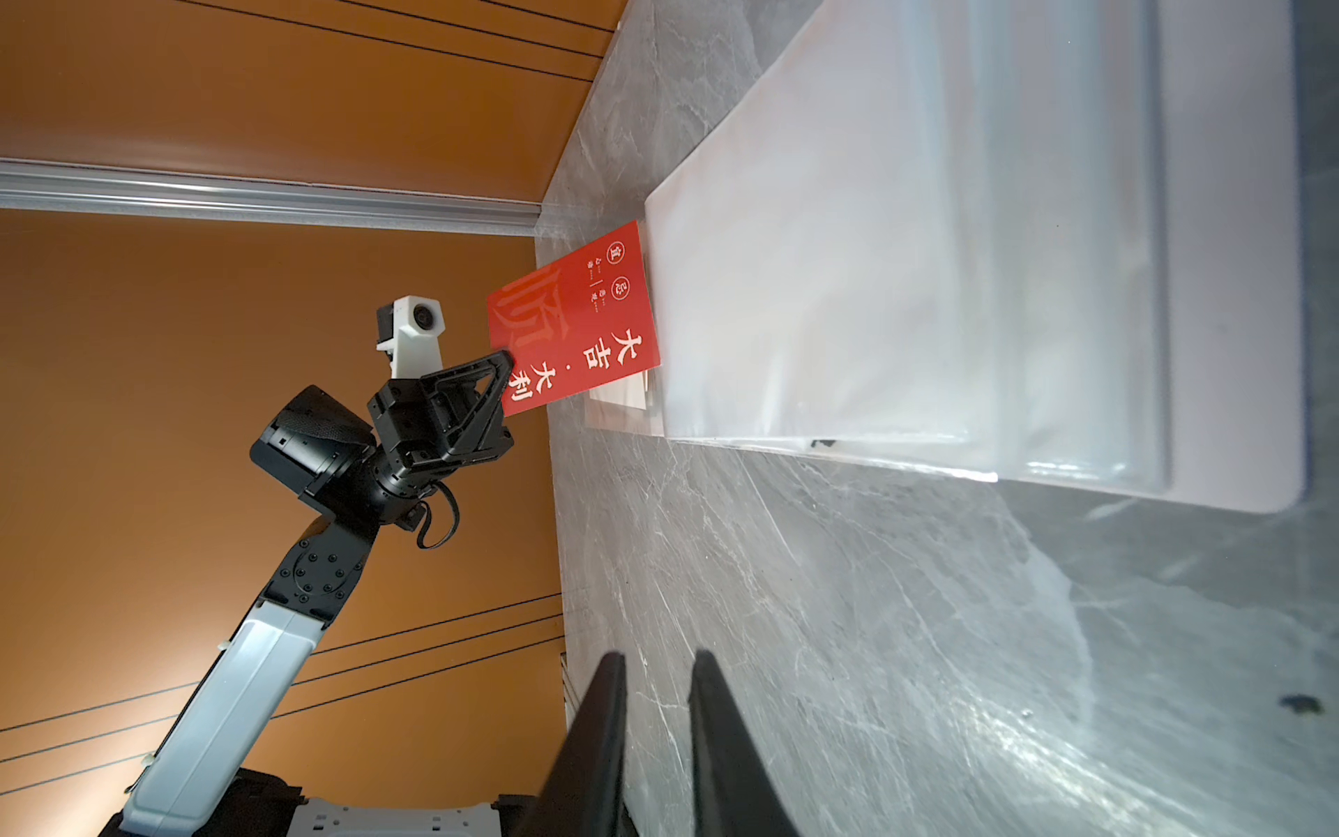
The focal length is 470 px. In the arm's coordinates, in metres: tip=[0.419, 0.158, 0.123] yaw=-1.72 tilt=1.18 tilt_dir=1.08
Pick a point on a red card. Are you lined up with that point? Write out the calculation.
Red card: pixel (569, 318)
Spot straight below the gripper: (1004, 570)
Gap right in the image ≈ -0.259 m
Gap up in the image ≈ 0.074 m
Image right, in the arm's axes = (cos(yaw), sin(yaw)) = (cos(-1.72), sin(-1.72)) = (-0.149, -0.989)
Image up, in the arm's axes = (-sin(yaw), cos(yaw)) = (0.989, -0.149)
Move = gap right * image right + gap up * image up = -0.259 * (-0.149, -0.989) + 0.074 * (0.989, -0.149) = (0.112, 0.245) m
Goal = tip + move = (0.419, 0.158) + (0.112, 0.245) = (0.531, 0.403) m
Distance to move = sqrt(0.112^2 + 0.245^2) = 0.269 m
Lined up (within 0.02 m)? 0.269 >= 0.02, so no
